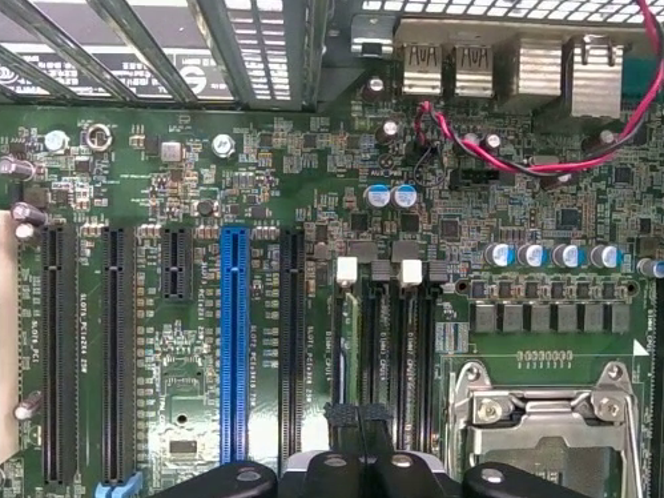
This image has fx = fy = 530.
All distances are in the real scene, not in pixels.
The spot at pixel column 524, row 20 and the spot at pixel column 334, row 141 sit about 7.4 cm from each other.
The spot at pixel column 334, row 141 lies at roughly 19.3 cm from the camera.
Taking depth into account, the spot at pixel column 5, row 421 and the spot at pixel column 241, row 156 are 12.3 cm apart.
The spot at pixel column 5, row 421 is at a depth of 17.8 cm.
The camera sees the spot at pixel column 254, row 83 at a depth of 16.0 cm.
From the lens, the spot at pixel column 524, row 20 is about 15.8 cm away.
